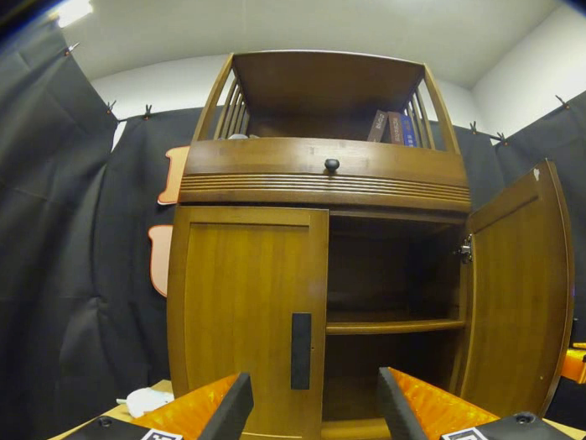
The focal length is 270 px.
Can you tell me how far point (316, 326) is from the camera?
0.411 m

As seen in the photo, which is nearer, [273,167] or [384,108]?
[273,167]

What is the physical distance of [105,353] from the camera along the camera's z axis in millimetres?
764

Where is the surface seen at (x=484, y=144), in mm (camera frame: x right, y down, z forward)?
(955, -484, 1074)

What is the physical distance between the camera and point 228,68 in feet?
2.246

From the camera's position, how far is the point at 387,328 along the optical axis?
40.2cm

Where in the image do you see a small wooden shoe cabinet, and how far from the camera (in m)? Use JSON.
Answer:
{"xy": [324, 169], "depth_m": 0.497}

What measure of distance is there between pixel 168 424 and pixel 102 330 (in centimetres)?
110.6

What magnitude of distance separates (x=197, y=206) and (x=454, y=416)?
499 millimetres

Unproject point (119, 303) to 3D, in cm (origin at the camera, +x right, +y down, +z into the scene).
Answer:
(-73.5, 36.1, 90.0)

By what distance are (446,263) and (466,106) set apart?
1.636m

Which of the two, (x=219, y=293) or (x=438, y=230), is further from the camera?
(x=438, y=230)

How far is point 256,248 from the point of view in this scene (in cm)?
45.8

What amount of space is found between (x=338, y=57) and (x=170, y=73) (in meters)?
1.477

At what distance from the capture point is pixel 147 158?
1088 mm

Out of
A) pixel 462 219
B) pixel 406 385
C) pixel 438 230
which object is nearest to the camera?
pixel 406 385

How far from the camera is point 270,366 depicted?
395mm

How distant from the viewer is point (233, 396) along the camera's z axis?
105mm
